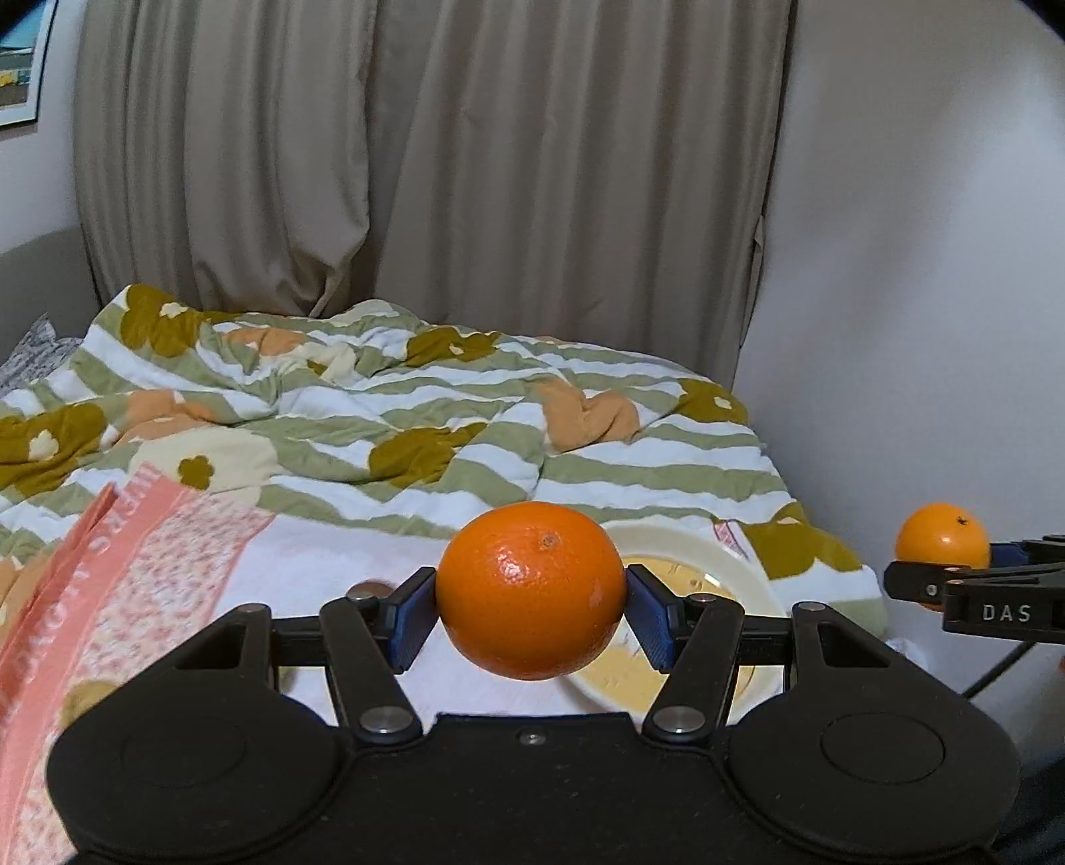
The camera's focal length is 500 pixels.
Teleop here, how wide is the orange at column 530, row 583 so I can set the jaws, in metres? 0.052 m.
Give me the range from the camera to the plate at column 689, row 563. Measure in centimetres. 42.4 cm.
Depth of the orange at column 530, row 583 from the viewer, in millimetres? 121 mm.
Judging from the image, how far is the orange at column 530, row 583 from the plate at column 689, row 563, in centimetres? 33.9 cm.
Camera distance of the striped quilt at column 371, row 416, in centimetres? 87.9 cm.
